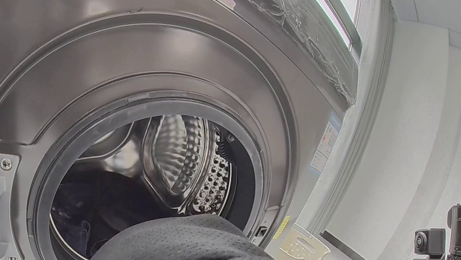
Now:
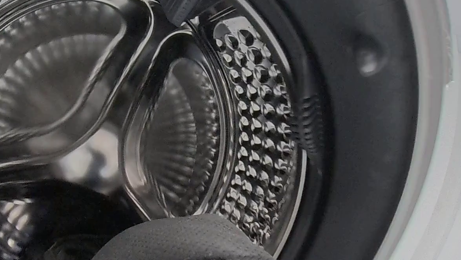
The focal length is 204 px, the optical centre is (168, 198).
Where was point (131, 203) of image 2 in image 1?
[145, 183]
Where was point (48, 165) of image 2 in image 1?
[98, 161]
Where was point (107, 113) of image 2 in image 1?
[133, 130]
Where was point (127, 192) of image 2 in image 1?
[143, 176]
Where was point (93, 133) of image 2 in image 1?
[125, 142]
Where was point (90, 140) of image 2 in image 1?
[123, 146]
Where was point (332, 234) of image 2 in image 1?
[238, 194]
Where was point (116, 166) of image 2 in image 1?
[138, 161]
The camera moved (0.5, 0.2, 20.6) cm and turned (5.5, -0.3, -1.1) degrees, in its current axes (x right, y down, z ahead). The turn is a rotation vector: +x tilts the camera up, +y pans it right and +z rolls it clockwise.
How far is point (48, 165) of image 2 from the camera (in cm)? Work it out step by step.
Match in image 1: (98, 161)
Lens distortion: too large to triangulate
Estimated depth ≈ 25.5 cm
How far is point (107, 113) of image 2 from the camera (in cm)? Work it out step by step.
Match in image 1: (133, 130)
Lens distortion: too large to triangulate
Estimated depth ≈ 25.5 cm
